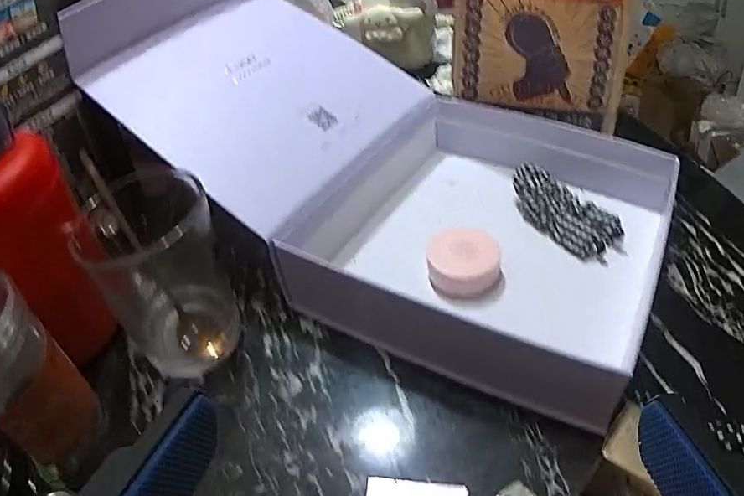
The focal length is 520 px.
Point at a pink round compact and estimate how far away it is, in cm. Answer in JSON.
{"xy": [464, 263], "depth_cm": 33.7}
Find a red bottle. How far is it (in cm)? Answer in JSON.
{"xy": [24, 249], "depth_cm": 23.7}
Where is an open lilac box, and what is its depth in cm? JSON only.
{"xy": [620, 371], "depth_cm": 23.1}
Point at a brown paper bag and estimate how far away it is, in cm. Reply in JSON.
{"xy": [539, 14], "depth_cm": 39.2}
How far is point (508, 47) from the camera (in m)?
0.41
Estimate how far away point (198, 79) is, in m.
0.36
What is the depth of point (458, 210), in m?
0.41
